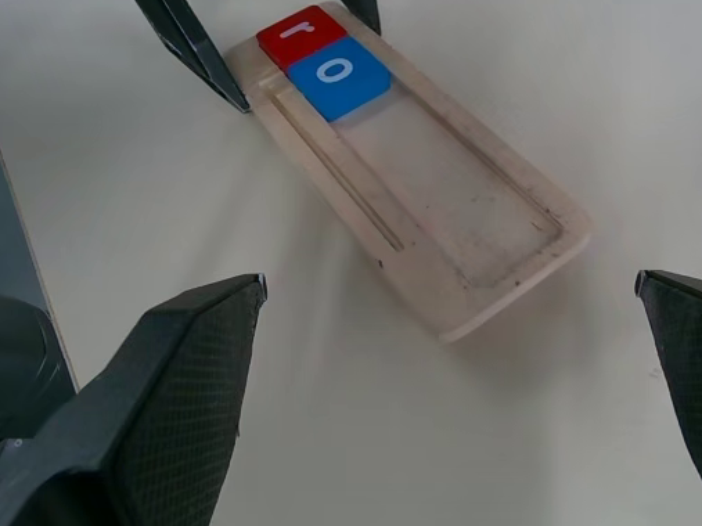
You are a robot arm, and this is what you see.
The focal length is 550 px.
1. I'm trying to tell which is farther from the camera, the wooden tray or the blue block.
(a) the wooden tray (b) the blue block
b
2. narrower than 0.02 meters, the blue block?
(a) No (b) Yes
a
